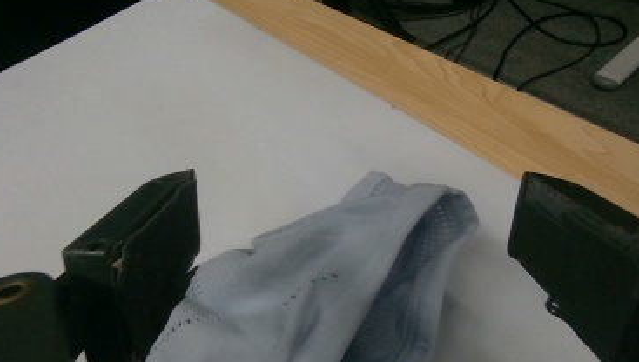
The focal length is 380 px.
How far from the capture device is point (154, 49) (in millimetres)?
421

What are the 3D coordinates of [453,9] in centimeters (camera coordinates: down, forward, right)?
(-69.8, 151.7, 54.4)

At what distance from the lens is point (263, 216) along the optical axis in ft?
0.861

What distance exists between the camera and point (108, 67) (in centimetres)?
41.3

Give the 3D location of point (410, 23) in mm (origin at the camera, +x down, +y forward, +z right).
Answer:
(-638, 1513, 366)

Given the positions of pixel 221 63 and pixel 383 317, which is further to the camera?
pixel 221 63

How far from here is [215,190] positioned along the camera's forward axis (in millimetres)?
283

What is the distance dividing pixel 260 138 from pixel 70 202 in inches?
6.25

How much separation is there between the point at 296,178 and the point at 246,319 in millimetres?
128

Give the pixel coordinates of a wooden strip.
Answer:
(488, 101)

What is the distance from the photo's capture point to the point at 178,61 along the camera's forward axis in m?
0.399

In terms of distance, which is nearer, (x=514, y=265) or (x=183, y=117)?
(x=514, y=265)

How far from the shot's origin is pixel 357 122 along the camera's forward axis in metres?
0.305

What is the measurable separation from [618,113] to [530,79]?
0.869ft

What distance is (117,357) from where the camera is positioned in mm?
65

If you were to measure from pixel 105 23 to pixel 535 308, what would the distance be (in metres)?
0.551

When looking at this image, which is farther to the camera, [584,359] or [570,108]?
[570,108]

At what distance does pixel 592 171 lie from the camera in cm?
27.0
